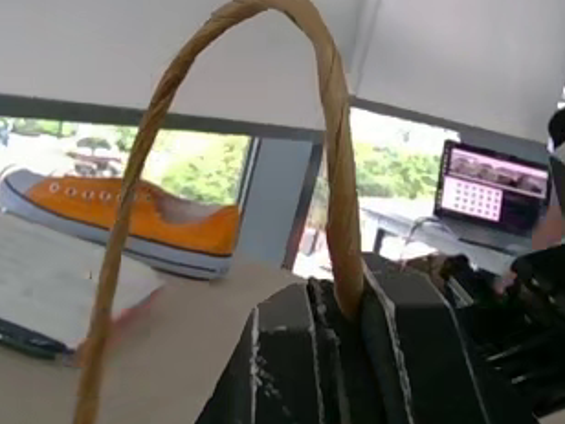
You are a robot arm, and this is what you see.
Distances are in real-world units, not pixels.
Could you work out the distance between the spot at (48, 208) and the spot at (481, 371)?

approx. 706 mm

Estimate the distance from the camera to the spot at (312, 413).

approx. 64 mm

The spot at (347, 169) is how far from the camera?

approx. 80 mm

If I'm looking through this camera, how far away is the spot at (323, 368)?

approx. 70 mm

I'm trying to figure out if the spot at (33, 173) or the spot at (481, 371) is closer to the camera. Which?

the spot at (481, 371)

